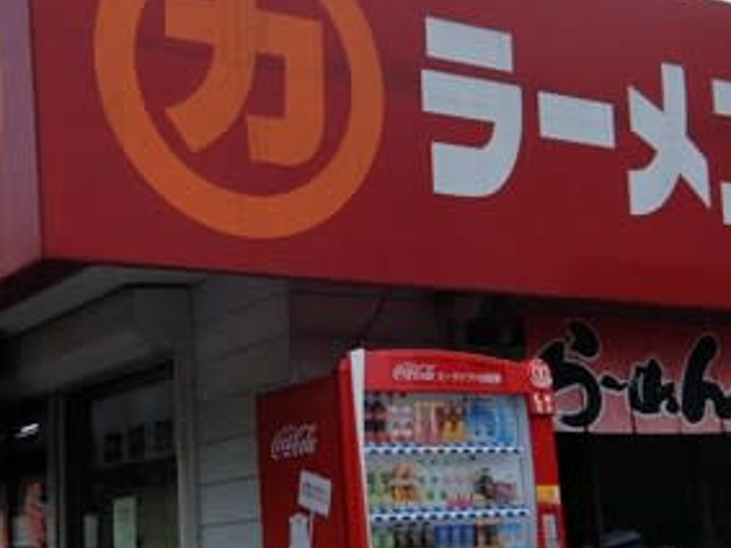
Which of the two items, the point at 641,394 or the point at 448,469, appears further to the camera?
the point at 641,394

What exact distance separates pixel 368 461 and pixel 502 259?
4.17 ft

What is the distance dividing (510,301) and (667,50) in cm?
174

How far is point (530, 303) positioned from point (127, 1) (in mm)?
3123

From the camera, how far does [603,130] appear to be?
7025mm

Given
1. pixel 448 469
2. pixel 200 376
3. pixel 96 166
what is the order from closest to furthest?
pixel 96 166 < pixel 448 469 < pixel 200 376

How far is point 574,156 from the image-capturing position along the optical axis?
6882mm

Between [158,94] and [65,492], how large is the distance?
424 centimetres

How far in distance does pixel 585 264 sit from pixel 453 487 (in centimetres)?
143

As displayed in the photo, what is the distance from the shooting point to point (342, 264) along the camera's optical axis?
5.91 meters

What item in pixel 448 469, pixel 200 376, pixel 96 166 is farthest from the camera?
pixel 200 376

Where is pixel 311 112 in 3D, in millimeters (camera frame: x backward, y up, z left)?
(-5933, 759, 255)

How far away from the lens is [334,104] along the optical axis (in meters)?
6.01

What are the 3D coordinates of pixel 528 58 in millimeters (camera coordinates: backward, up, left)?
(-6790, 1157, -872)

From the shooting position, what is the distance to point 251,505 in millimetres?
6967

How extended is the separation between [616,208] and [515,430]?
139cm

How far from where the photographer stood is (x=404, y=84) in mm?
6297

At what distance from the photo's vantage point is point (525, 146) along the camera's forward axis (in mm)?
6675

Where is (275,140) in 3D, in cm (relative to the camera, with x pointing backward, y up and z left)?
(-581, 61, 42)

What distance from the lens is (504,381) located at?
6.50 meters

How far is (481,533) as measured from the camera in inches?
249

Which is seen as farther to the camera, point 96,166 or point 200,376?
point 200,376
